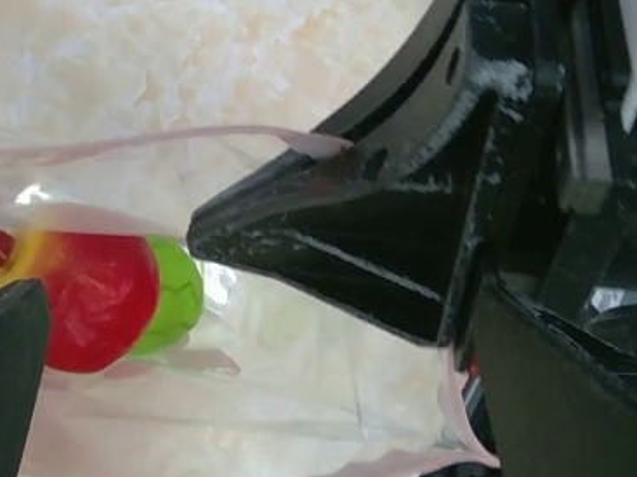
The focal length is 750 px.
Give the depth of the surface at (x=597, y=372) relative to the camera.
4.0 inches.
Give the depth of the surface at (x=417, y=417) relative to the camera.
20.6 inches.
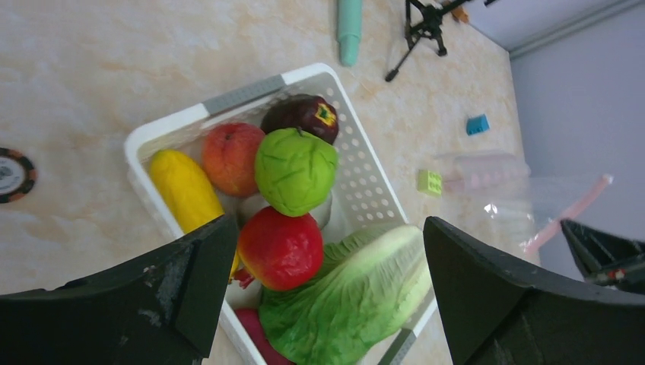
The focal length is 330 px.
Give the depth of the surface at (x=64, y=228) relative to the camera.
9.7 inches.
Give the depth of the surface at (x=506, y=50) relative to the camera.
33.9 inches.
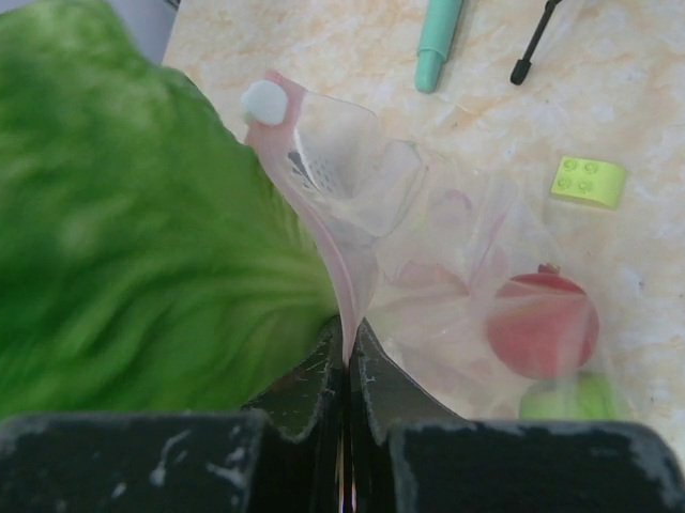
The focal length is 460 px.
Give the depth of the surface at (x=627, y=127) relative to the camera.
14.5 inches.
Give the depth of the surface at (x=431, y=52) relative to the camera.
18.0 inches.
